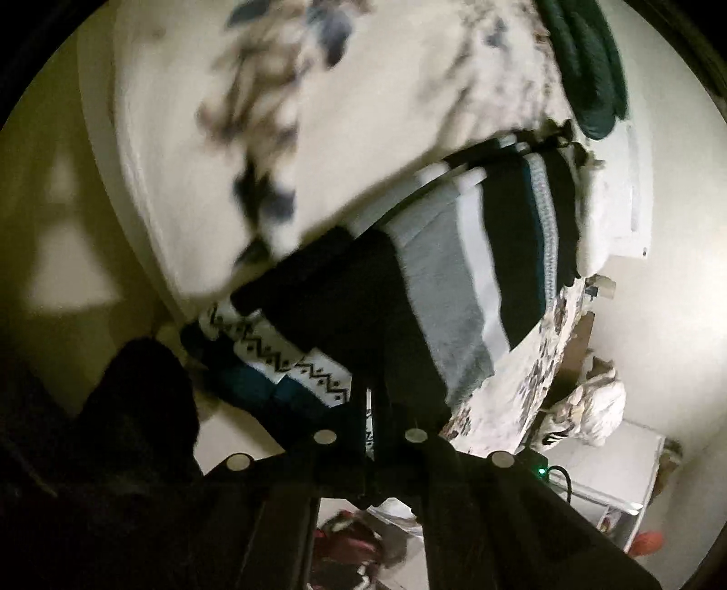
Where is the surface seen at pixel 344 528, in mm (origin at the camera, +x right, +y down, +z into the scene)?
(-95, 1046, 1003)

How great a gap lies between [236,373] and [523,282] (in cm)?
26.9

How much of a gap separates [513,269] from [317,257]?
193 millimetres

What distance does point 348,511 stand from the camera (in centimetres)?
98.8

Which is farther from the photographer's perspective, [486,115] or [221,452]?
[221,452]

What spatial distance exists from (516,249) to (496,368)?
175 millimetres

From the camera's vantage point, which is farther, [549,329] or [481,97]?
[549,329]

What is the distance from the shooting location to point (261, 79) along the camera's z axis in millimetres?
93

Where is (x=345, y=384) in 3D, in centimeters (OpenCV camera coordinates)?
(-1.1, 4.6, 16.3)

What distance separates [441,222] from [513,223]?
0.306 feet

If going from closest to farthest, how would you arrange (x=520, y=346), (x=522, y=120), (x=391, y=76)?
(x=391, y=76), (x=522, y=120), (x=520, y=346)

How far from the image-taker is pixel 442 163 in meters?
0.17

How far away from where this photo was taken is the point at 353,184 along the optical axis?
14.6cm

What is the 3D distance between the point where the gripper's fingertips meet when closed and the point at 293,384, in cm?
4.4

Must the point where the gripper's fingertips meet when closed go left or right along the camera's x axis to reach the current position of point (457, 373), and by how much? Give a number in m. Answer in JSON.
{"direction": "right", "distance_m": 0.085}

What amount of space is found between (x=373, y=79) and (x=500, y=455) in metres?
0.20

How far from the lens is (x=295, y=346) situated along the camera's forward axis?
0.14 meters

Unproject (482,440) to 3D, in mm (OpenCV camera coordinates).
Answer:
(212, 239, 423)

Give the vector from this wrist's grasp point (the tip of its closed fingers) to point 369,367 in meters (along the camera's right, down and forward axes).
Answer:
(0.004, 0.003, 0.040)

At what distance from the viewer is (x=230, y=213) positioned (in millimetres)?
115

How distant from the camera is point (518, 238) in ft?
0.73

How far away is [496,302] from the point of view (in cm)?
23.9

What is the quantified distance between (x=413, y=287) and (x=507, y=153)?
0.531 feet

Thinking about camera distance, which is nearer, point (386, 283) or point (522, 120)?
point (386, 283)

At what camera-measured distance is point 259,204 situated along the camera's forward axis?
0.395ft

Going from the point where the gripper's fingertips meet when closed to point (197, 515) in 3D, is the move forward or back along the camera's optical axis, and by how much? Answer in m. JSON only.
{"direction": "back", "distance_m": 0.087}

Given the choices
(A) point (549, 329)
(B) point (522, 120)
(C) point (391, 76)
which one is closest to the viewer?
(C) point (391, 76)
